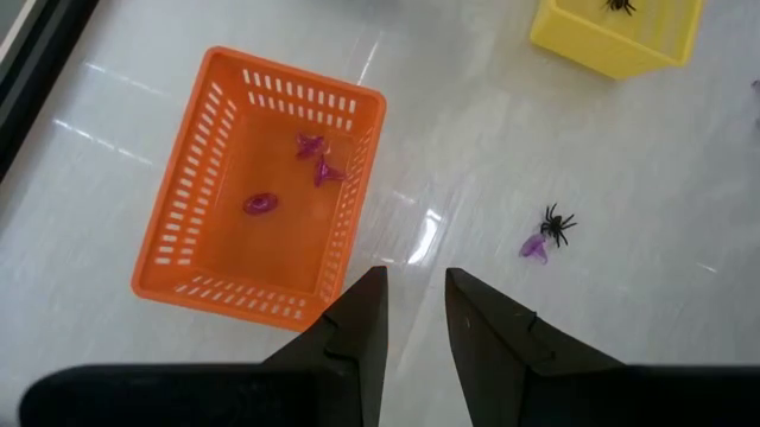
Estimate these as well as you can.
(1) To tow the black spider at (552, 225) further from the centre of the photo, which side of it should the rope be tied to, left or right?
A) right
B) left
Solution: A)
(2) Of the two sideways gaps around the orange basket at (235, 265), is the gap to the left border the smaller one?
A) no
B) yes
Solution: B)
